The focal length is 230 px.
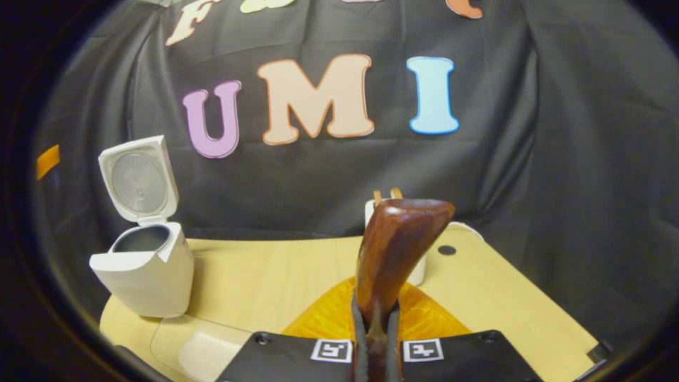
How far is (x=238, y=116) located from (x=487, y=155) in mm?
900

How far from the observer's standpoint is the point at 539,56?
468mm

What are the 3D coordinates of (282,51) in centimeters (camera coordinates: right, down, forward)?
(-21.6, -52.2, 60.8)

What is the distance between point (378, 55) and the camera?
61.7 cm

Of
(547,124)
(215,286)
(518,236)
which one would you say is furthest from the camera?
(518,236)

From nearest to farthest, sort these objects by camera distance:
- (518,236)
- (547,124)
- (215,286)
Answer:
(215,286) → (547,124) → (518,236)

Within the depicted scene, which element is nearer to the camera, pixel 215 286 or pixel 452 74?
pixel 215 286

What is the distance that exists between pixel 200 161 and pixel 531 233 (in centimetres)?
136.2

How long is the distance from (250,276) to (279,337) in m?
0.550

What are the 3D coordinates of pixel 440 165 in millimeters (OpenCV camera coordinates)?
(341, -100, 709)

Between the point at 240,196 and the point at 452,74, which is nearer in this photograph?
the point at 452,74

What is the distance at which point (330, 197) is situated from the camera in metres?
0.785

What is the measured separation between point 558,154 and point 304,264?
0.962 m

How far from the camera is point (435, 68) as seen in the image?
616 millimetres

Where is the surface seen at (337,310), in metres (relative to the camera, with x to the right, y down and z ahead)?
(-0.004, 0.068, 0.100)

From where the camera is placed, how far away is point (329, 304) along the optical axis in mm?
106

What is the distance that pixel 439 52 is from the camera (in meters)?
0.595

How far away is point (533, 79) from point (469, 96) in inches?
13.21

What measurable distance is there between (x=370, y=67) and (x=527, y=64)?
0.657 meters

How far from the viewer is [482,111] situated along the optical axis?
2.096 feet

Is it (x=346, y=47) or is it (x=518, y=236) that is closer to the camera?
(x=346, y=47)

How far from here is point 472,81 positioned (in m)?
0.614

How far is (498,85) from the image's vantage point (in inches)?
23.16
